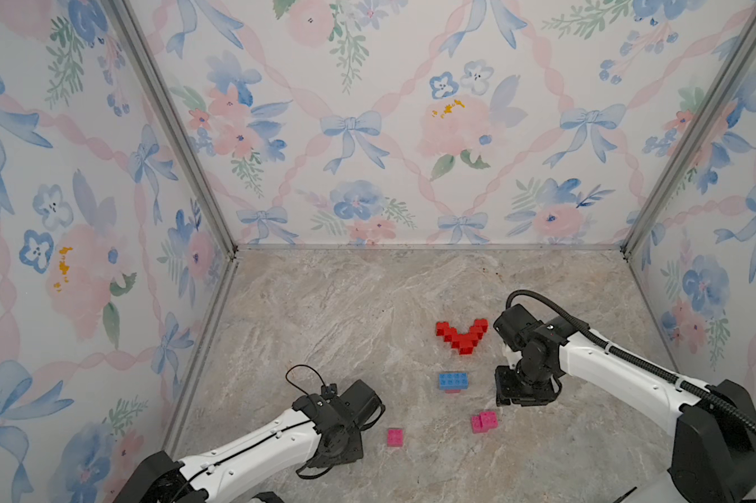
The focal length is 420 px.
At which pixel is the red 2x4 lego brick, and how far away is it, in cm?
(459, 340), 100.9 cm
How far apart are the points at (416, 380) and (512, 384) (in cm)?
26.7
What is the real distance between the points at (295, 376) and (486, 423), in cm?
44.2
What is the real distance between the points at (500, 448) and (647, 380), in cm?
43.4
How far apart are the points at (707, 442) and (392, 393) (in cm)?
62.4
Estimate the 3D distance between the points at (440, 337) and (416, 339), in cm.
6.0
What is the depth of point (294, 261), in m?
1.203
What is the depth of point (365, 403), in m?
0.697
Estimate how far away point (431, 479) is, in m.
0.832
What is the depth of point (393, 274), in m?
1.174
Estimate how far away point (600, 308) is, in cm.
109.8
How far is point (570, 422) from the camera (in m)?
0.906
